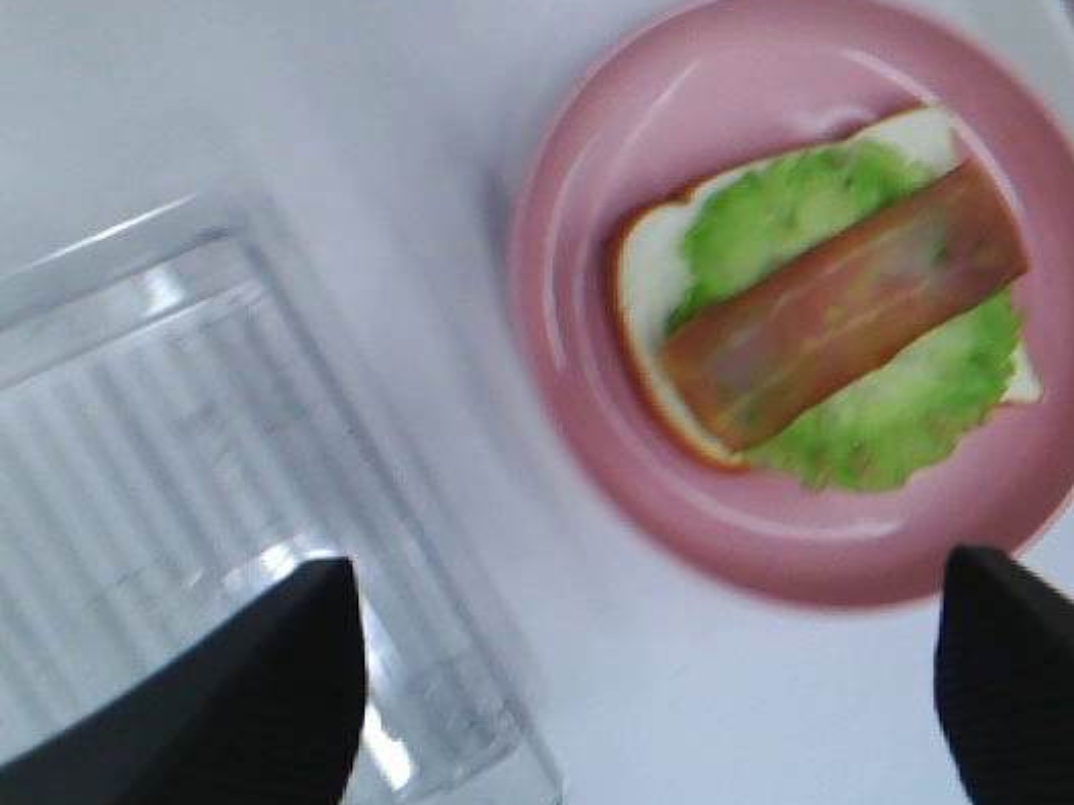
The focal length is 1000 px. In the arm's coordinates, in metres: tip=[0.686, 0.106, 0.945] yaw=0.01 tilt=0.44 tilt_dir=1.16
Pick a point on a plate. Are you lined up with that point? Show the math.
Plate: pixel (740, 76)
Where the gripper would land: (509, 478)
Offset right in the image ≈ 0.075 m
Offset up in the image ≈ 0.137 m
Image right, in the arm's axes = (cos(yaw), sin(yaw)) = (cos(0.01), sin(0.01)) = (1.000, 0.010)
Image up, in the arm's axes = (-sin(yaw), cos(yaw)) = (-0.010, 1.000)
Move = offset right × image right + offset up × image up = 0.075 × (1.000, 0.010) + 0.137 × (-0.010, 1.000) = (0.074, 0.138) m
Goal = tip + move = (0.686, 0.106) + (0.074, 0.138) = (0.760, 0.244) m
Length of the move = √(0.074² + 0.138²) = 0.157 m
Lined up (within 0.02 m)? 0.157 ≥ 0.02, so no
